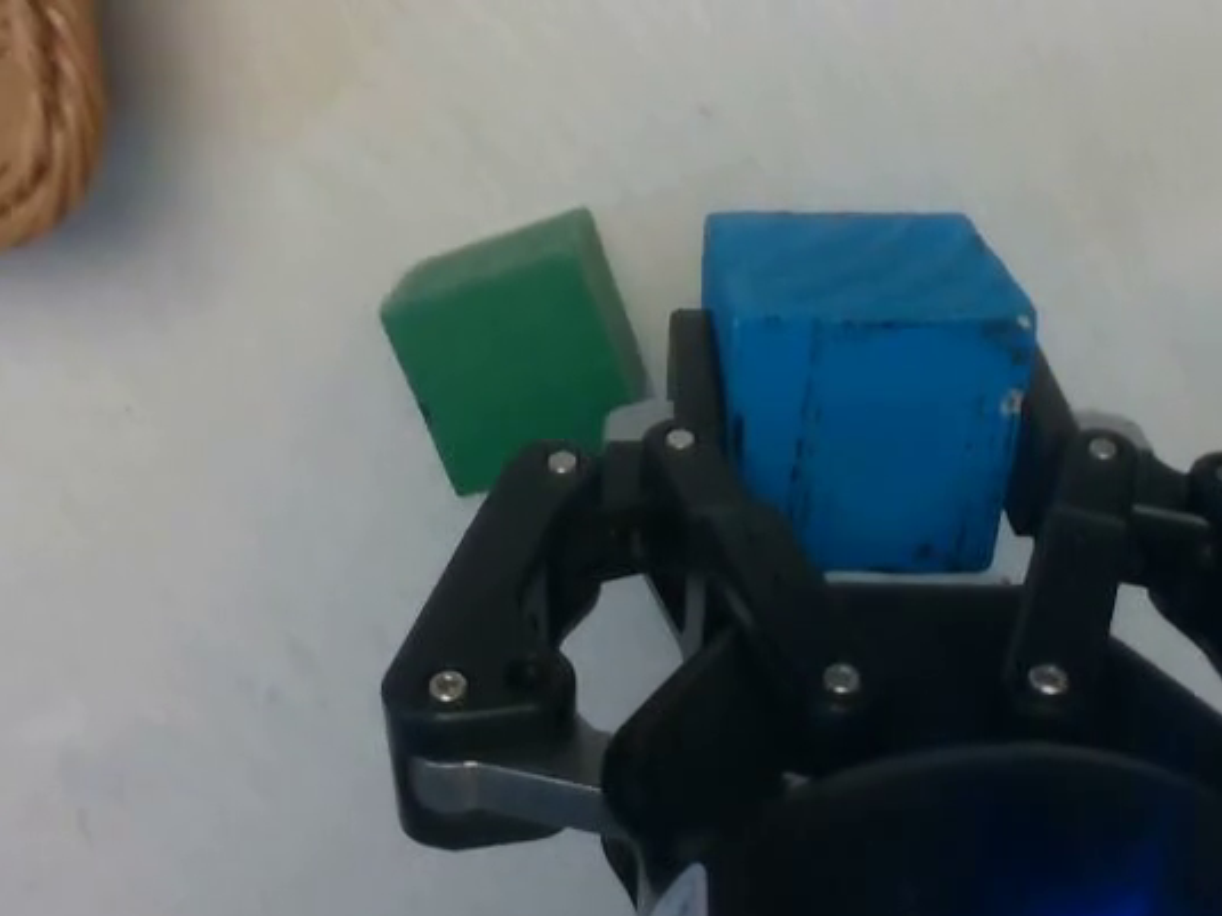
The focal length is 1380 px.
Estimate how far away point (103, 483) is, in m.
0.393
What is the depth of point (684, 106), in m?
0.348
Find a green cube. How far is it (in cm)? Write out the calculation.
Pixel: (508, 330)
Endpoints: (413, 391), (623, 311)
Apparent size = √((623 - 413)² + (391 - 311)²) = 225 px
True size ≈ 5.5 cm
Distance from the camera = focal length × true size / apparent size = 1380 × 5.5 / 225 = 33.7 cm
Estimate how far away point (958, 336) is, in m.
0.199
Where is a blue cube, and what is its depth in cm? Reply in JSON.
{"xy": [878, 348], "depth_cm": 19.9}
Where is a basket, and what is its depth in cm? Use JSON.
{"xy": [26, 55], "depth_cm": 28.1}
